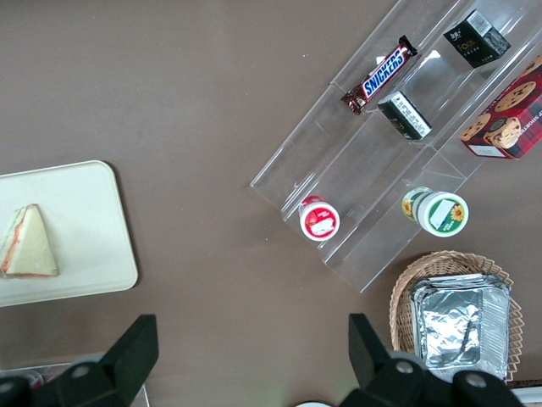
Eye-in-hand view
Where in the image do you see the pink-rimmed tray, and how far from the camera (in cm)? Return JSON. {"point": null, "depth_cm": null}
